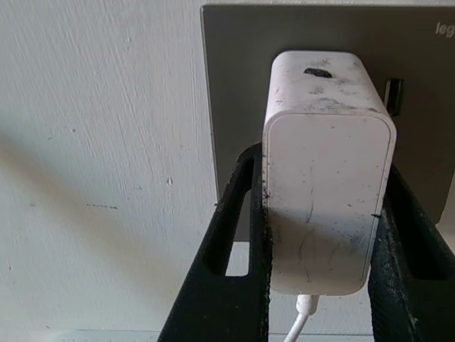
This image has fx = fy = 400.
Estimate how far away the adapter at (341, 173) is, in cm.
9.4
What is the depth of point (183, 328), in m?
0.067
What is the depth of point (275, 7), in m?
0.116
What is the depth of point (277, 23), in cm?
11.8
